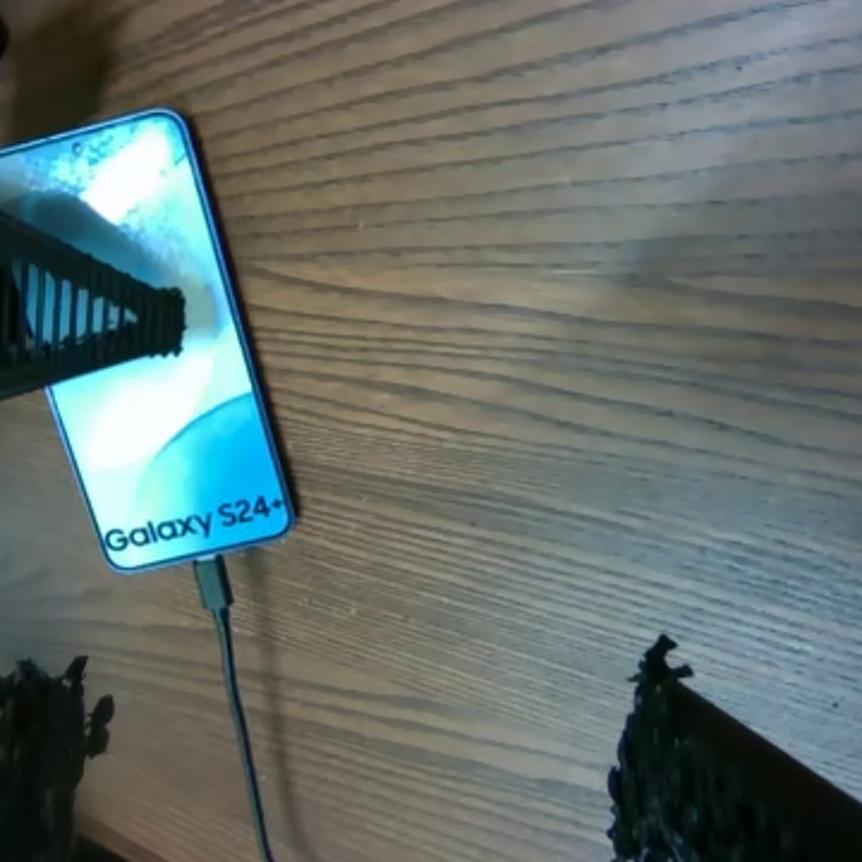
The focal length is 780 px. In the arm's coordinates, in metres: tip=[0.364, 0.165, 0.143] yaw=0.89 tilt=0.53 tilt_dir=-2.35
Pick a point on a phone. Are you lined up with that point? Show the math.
Phone: at (161, 417)
Spot straight below the gripper: (635, 378)
Gap right in the image ≈ -0.166 m
Gap up in the image ≈ -0.038 m
Image right, in the arm's axes = (cos(yaw), sin(yaw)) = (cos(0.89), sin(0.89)) = (0.629, 0.777)
Image up, in the arm's axes = (-sin(yaw), cos(yaw)) = (-0.777, 0.629)
Move = gap right · image right + gap up · image up = -0.166 · (0.629, 0.777) + (-0.038) · (-0.777, 0.629) = (-0.075, -0.153) m
New position = tip + move = (0.364, 0.165) + (-0.075, -0.153) = (0.289, 0.012) m
Distance to move = √((-0.075)² + (-0.153)²) = 0.170 m
Lined up (within 0.02 m)? 0.170 ≥ 0.02, so no
